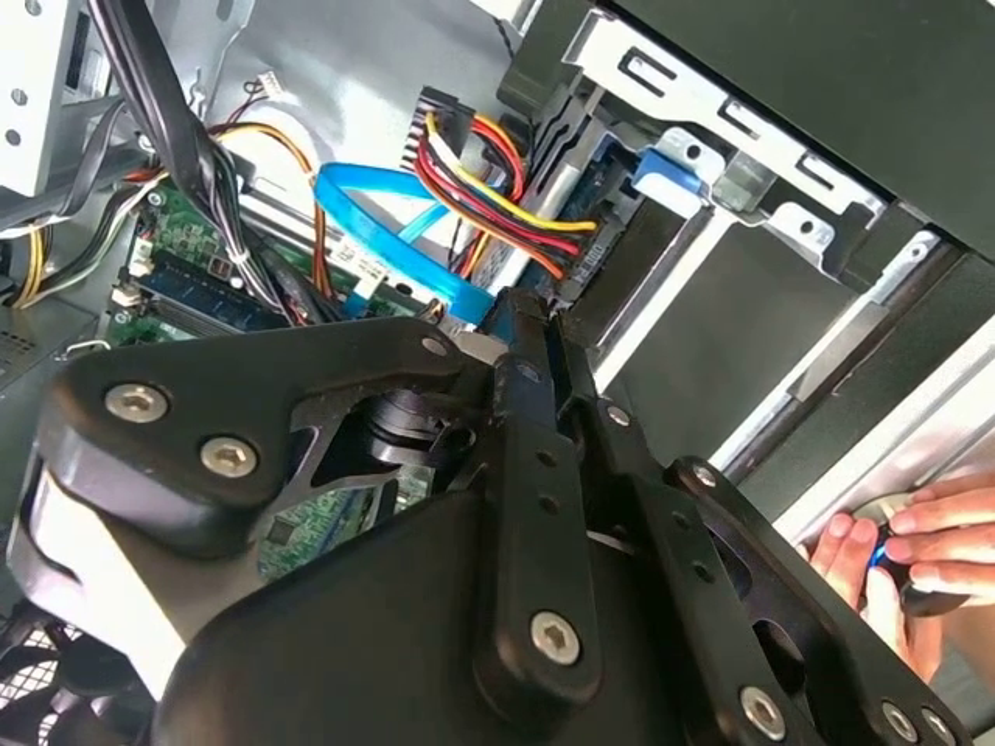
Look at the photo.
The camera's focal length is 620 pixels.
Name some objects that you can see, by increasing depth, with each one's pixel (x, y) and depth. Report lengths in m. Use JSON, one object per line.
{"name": "blue flat cable", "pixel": [464, 300], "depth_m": 0.169}
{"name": "black cable bundle", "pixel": [198, 167], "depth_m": 0.207}
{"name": "black cable bundle", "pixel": [95, 151], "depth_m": 0.213}
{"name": "blue flat cable", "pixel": [431, 216], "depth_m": 0.252}
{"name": "black cable bundle", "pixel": [122, 196], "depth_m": 0.287}
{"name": "black computer fan", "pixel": [69, 689], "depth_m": 0.307}

